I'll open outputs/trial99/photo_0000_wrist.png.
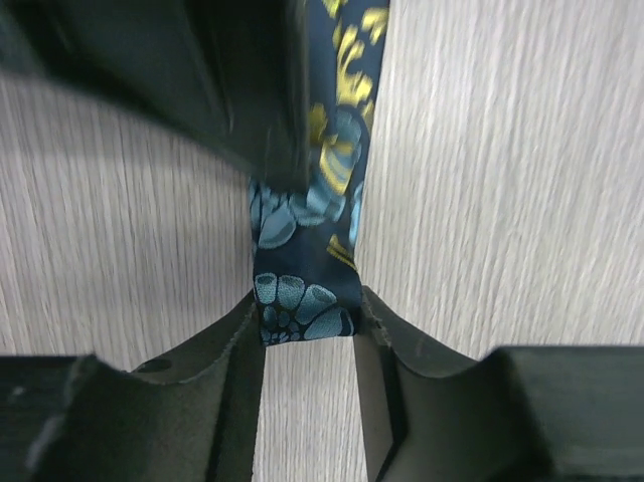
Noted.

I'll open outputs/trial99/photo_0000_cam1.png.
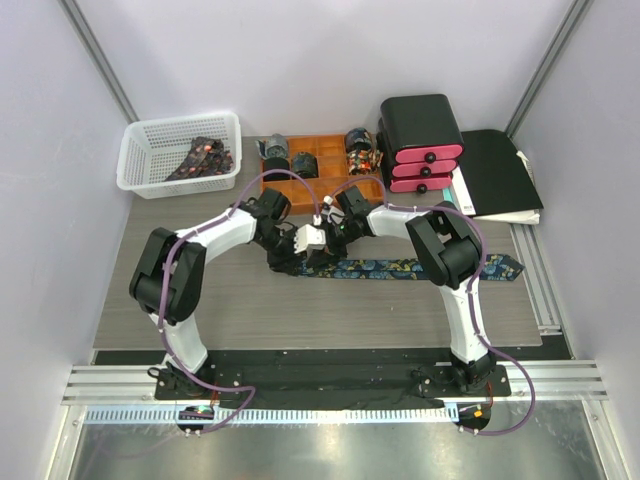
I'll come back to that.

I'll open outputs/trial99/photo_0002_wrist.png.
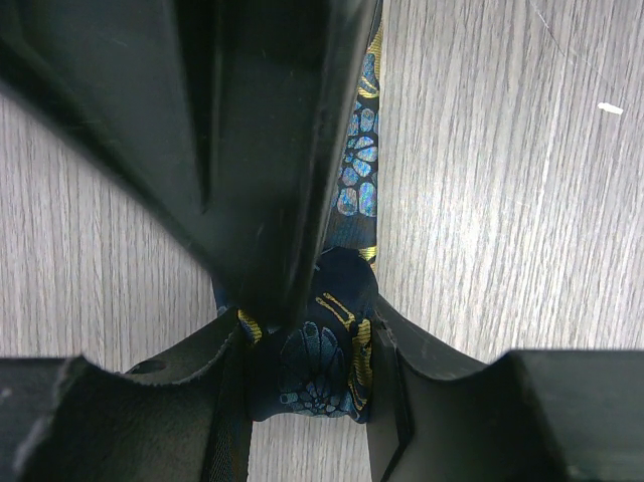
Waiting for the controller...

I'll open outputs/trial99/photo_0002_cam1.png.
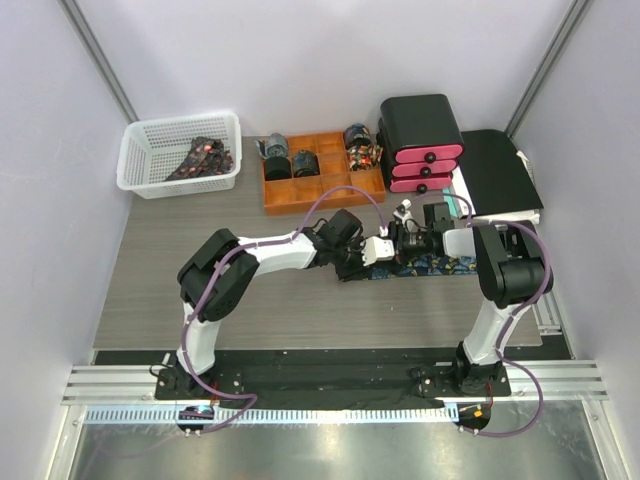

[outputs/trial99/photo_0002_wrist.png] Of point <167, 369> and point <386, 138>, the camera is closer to point <167, 369>.
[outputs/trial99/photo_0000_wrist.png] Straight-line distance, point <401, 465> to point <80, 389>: six centimetres.
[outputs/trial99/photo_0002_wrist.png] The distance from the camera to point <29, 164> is fifteen centimetres.
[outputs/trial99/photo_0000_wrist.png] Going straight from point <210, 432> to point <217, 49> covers eight centimetres.
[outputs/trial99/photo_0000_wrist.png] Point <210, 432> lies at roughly six centimetres from the camera.
